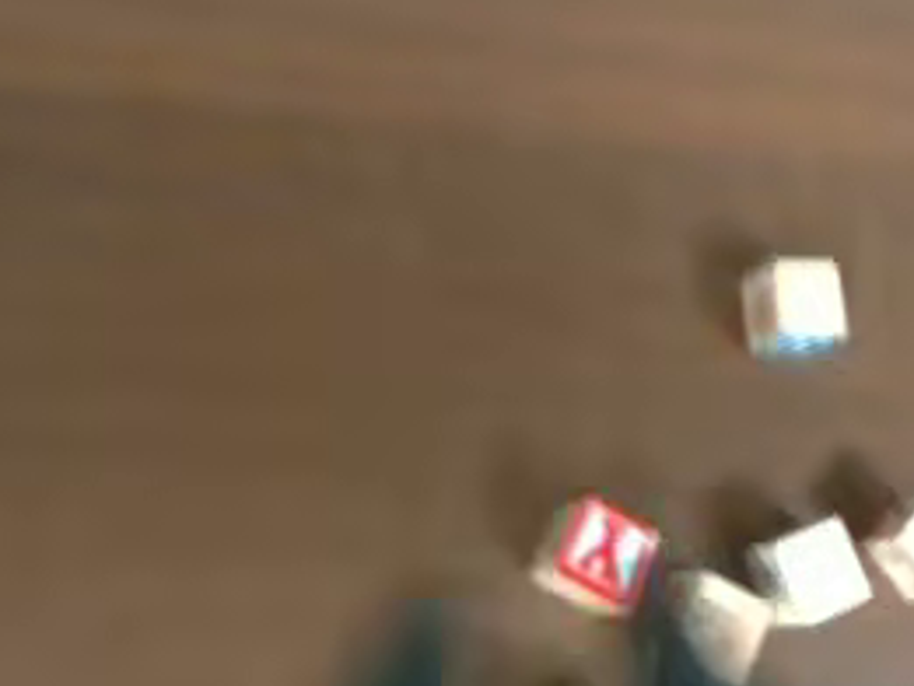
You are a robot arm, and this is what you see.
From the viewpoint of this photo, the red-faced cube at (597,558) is 39.6 centimetres away.
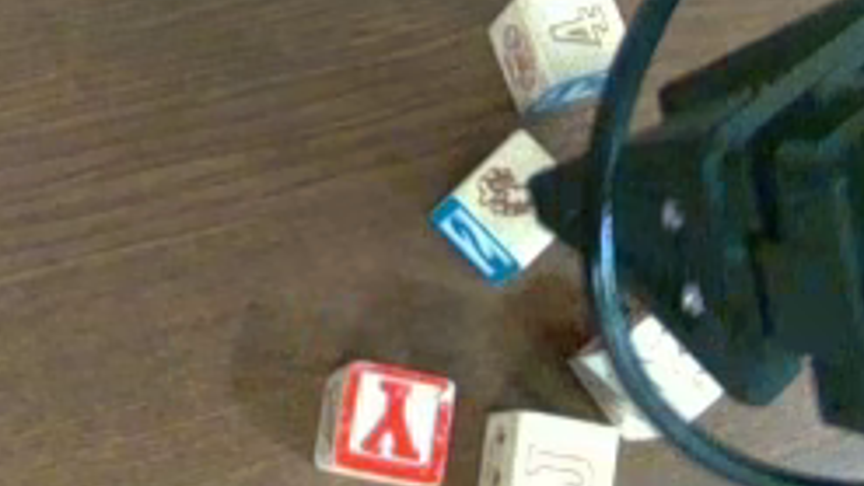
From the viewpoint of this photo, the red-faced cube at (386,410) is 31.3 centimetres away.
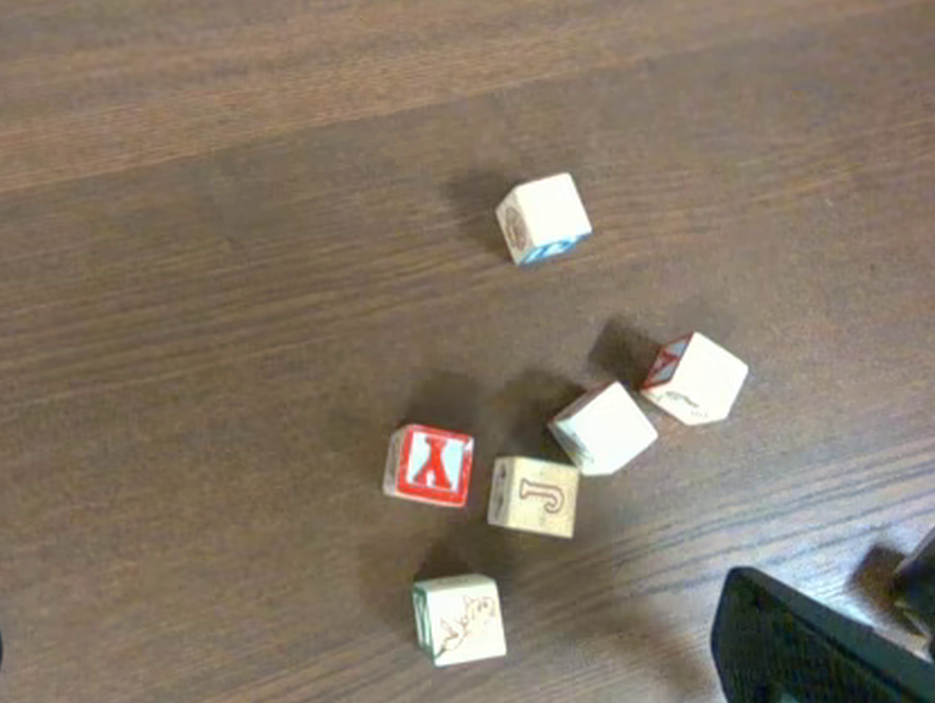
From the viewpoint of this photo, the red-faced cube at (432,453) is 31.3 centimetres away.
